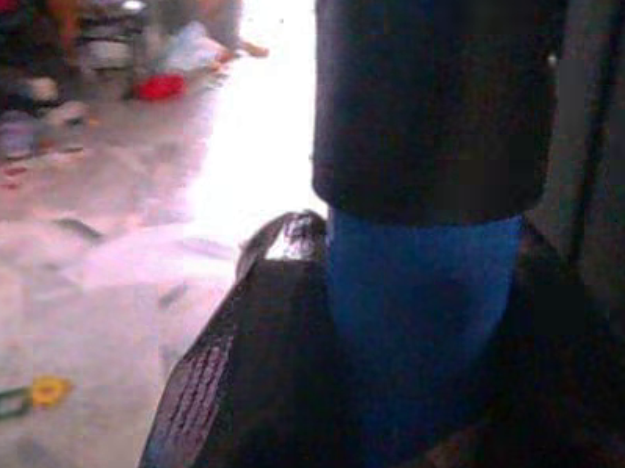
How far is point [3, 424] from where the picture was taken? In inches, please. 46.1 inches
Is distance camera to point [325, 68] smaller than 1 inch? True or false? false
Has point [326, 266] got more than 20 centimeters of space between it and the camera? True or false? false
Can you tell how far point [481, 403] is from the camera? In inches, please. 2.7 inches
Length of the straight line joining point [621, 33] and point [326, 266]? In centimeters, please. 45.9 centimeters
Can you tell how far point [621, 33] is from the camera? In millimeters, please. 445 millimeters
